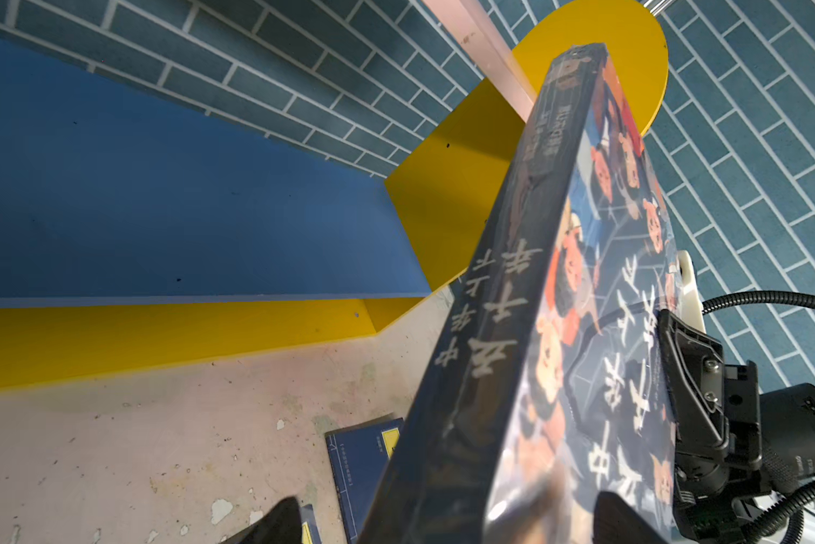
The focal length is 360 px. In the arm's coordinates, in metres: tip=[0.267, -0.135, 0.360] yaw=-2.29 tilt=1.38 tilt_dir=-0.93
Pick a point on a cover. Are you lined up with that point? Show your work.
Cover: pixel (541, 419)
Going straight down, the gripper lands at: (443, 511)
Gap right in the image: about 0.001 m
Gap up in the image: about 0.011 m
Image right, in the arm's axes = (cos(yaw), sin(yaw)) = (cos(-2.29), sin(-2.29)) = (-0.659, -0.752)
Image up, in the arm's axes = (-sin(yaw), cos(yaw)) = (0.752, -0.659)
Move = gap right * image right + gap up * image up = 0.001 * (-0.659, -0.752) + 0.011 * (0.752, -0.659) = (0.008, -0.008) m
Target = tip + move = (0.267, -0.135) + (0.008, -0.008) = (0.275, -0.143) m
Distance to move = sqrt(0.008^2 + (-0.008)^2) = 0.011 m
Lined up (within 0.02 m)? 0.011 < 0.02, so yes
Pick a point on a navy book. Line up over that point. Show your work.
Navy book: pixel (361, 446)
Going straight down, the gripper lands at: (443, 511)
Gap right in the image: about 0.196 m (measured parallel to the ground, though from here the point appears left of the landing spot)
Gap up in the image: about 0.205 m
Image right, in the arm's axes = (cos(yaw), sin(yaw)) = (cos(-2.29), sin(-2.29)) = (-0.659, -0.752)
Image up, in the arm's axes = (-sin(yaw), cos(yaw)) = (0.752, -0.659)
Move = gap right * image right + gap up * image up = 0.196 * (-0.659, -0.752) + 0.205 * (0.752, -0.659) = (0.025, -0.282) m
Target = tip + move = (0.267, -0.135) + (0.025, -0.282) = (0.292, -0.417) m
Distance to move = sqrt(0.025^2 + (-0.282)^2) = 0.283 m
Lined up to begin with (within 0.02 m)? 0.283 >= 0.02, so no
